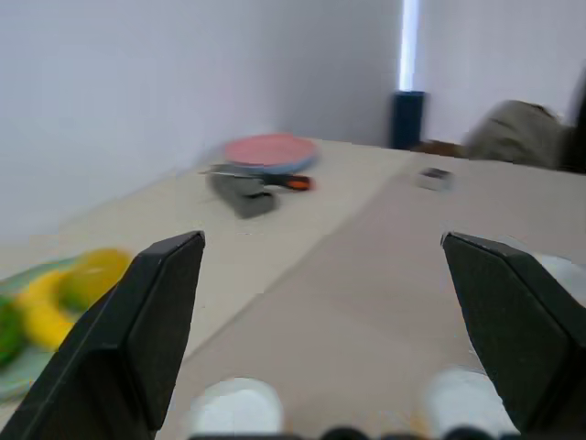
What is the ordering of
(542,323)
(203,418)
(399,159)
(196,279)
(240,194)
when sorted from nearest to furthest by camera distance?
1. (542,323)
2. (196,279)
3. (203,418)
4. (240,194)
5. (399,159)

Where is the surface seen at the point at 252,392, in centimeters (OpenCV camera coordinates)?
(-2.3, 9.5, 19.6)

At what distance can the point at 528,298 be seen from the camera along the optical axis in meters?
0.068

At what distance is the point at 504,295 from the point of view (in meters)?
0.076

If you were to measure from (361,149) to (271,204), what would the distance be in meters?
0.356

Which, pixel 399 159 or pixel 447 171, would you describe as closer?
pixel 447 171

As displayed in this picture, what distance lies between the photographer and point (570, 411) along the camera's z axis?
0.200 feet

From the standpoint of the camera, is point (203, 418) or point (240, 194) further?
point (240, 194)

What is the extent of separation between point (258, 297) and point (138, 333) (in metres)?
0.337

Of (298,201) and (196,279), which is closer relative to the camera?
(196,279)

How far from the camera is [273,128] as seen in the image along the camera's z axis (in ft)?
3.177

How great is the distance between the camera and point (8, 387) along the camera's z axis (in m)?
0.285

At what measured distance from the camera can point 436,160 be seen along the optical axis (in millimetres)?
755

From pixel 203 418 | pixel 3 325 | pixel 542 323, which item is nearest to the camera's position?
pixel 542 323

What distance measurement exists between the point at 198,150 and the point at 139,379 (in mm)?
769

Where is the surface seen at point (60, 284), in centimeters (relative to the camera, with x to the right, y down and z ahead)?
(-23.8, 6.6, 36.3)

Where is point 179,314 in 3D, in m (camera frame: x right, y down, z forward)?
(-0.026, 0.022, 0.082)

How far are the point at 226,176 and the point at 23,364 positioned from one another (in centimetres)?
38.4

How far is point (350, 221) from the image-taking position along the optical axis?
534 mm

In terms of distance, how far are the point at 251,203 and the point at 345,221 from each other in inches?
5.70

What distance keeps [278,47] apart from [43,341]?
834mm

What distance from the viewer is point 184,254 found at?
0.281ft

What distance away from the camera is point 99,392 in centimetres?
5.9
